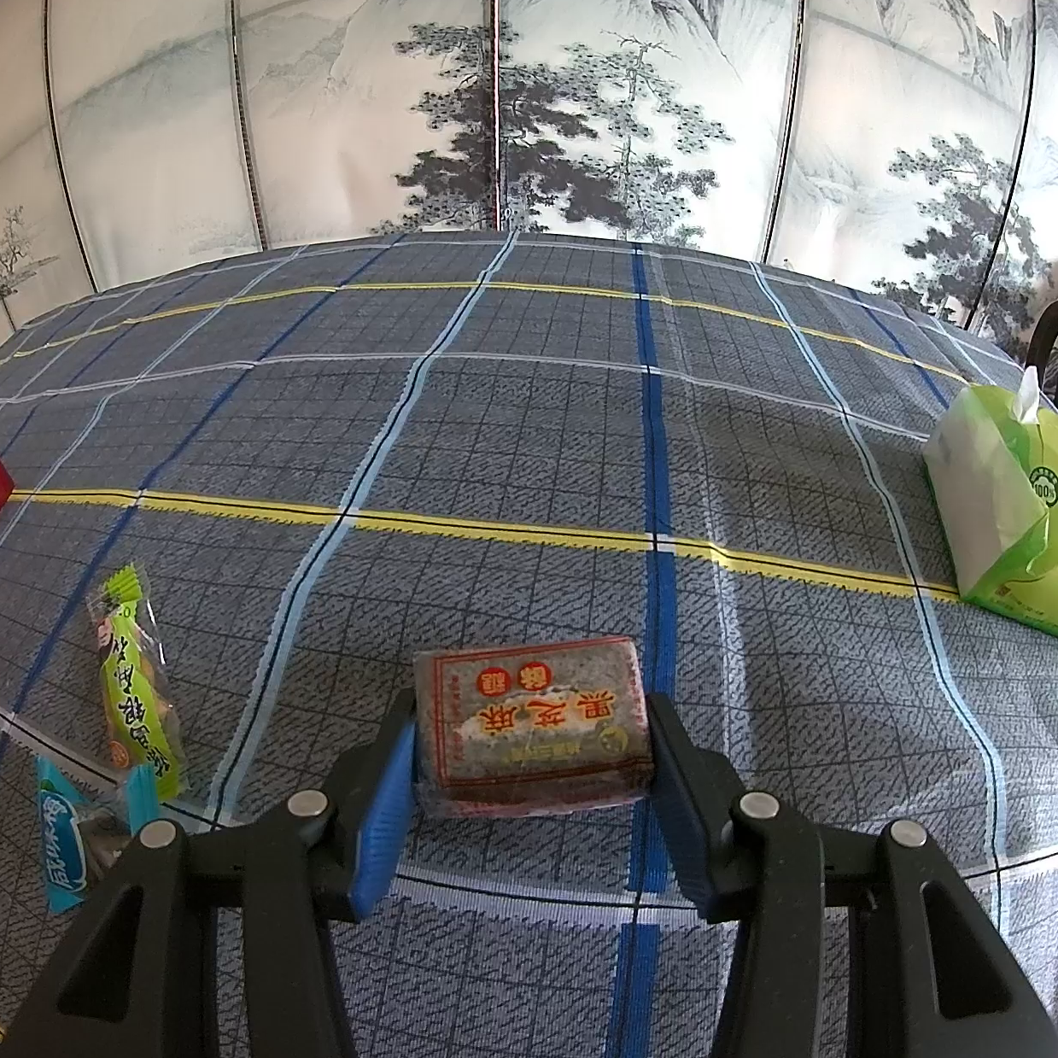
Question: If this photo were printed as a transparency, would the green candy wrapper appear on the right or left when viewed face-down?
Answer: right

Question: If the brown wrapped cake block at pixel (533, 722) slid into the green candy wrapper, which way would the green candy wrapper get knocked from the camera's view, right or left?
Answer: left

